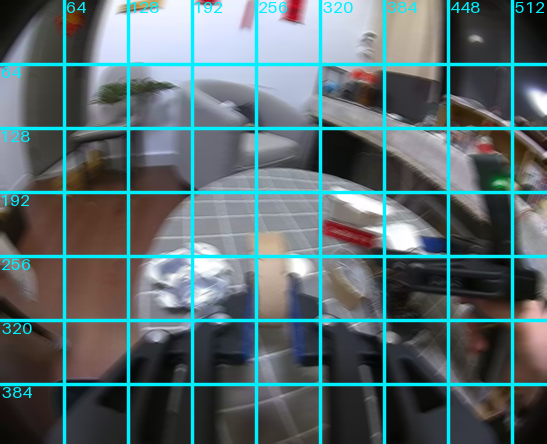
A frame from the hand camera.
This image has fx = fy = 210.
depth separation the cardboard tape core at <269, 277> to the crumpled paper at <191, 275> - 0.024m.
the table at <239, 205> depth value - 0.266m.
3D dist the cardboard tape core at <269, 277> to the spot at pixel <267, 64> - 1.641m.
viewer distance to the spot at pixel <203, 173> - 0.936m.
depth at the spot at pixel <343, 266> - 0.215m.
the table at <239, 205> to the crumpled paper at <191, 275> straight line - 0.155m.
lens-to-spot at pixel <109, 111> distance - 0.780m.
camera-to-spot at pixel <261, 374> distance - 0.114m.
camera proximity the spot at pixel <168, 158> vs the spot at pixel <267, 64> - The spot at pixel <267, 64>.
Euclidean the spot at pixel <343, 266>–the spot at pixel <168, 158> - 1.596m.
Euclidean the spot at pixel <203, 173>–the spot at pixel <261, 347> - 0.928m.
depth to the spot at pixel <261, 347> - 0.131m.
